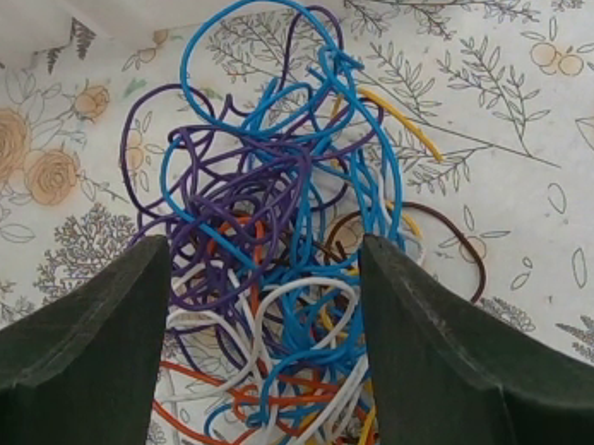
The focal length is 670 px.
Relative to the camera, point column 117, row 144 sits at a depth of 30.0 centimetres.
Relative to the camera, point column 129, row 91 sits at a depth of 30.3 centimetres.
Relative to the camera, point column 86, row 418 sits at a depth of 8.5 centimetres.
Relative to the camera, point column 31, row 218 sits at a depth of 30.7 centimetres.
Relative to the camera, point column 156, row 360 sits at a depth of 13.1 centimetres.
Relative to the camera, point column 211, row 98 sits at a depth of 28.8 centimetres.
